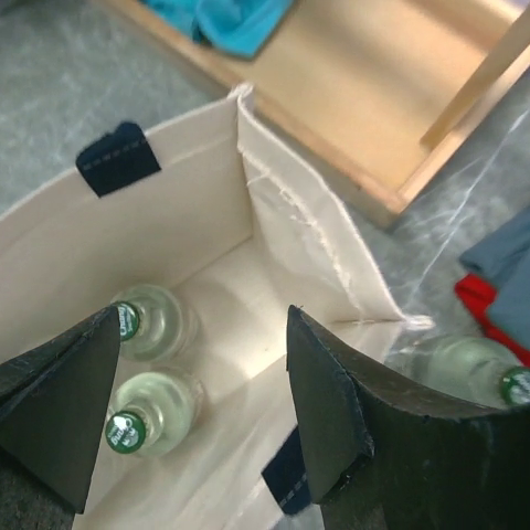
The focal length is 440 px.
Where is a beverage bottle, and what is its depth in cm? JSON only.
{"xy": [474, 369], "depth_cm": 29.1}
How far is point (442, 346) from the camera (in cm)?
33.4
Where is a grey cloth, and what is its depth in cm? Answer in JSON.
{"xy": [518, 258], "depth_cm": 39.1}
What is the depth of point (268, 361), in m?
0.437
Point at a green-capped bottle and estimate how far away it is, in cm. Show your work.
Location: (155, 409)
Edge pixels: (145, 455), (163, 368)
Apparent size = √((163 − 145)² + (455 − 368)²) = 89 px
Physical size ≈ 6.9 cm
Depth = focal length × physical size / apparent size = 440 × 6.9 / 89 = 34.1 cm
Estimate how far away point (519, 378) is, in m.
0.257
